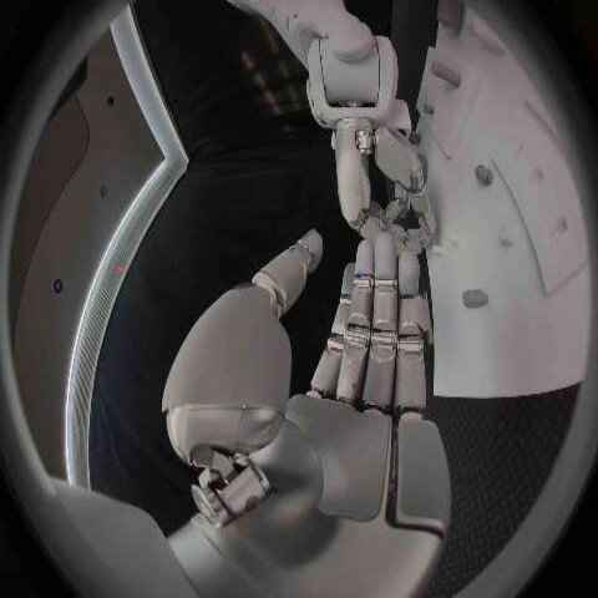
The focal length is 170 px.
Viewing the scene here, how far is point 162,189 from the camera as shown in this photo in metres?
1.166

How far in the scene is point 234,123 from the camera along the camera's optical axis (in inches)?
46.12

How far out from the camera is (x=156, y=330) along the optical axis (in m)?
0.774

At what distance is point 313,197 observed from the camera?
3.233 ft

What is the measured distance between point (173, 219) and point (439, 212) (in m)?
1.645

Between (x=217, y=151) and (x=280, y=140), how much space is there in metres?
0.707

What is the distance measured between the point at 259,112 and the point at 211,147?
0.647 m

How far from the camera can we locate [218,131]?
3.994ft

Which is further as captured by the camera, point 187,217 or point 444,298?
point 187,217

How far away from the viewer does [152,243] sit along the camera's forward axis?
1.054 m

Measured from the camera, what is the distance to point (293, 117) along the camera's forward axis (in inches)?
44.47

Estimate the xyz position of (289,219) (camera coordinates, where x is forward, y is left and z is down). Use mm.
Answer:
(946, 77, -373)

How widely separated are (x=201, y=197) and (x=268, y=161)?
0.616m

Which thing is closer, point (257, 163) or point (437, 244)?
point (437, 244)

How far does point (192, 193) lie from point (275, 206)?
899 mm

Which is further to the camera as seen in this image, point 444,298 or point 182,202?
point 182,202

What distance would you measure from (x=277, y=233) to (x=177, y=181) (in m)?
1.455

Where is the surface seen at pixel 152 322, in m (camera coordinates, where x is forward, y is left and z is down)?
(0.789, 0.914, 0.108)

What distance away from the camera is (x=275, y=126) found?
3.951 ft

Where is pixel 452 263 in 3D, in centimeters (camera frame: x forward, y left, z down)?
(16.8, -19.5, -3.8)

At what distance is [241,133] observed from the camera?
4.135ft
